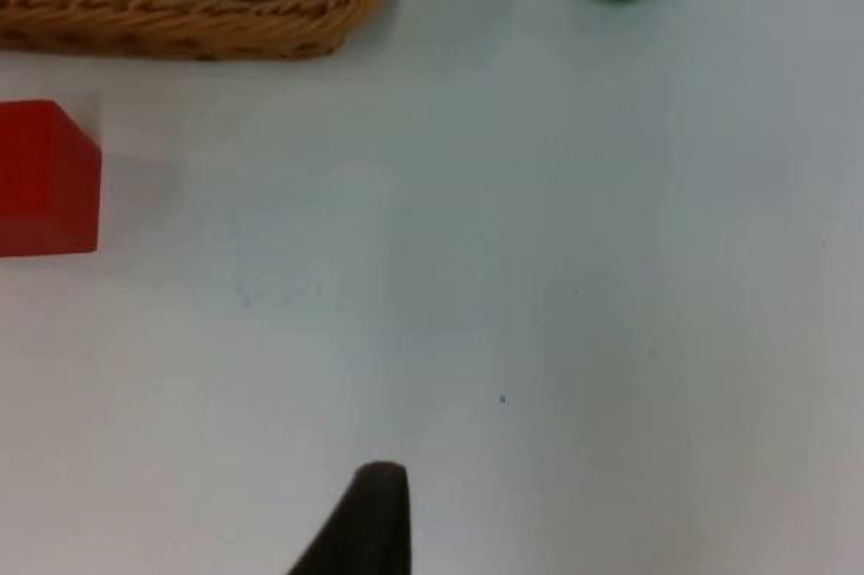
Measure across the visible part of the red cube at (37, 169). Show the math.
Physical size: about 6.4 cm
Edge pixels: (37, 102), (37, 255)
Apparent size = 255 - 102 = 153 px
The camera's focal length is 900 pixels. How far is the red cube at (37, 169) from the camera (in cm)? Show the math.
Depth = focal length * physical size / apparent size = 900 * 6.4 / 153 = 37.6 cm
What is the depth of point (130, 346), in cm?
37.4
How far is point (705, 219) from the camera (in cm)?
38.4
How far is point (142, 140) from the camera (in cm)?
40.0
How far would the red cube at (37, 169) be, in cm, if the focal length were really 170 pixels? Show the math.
Depth = focal length * physical size / apparent size = 170 * 6.4 / 153 = 7.1 cm
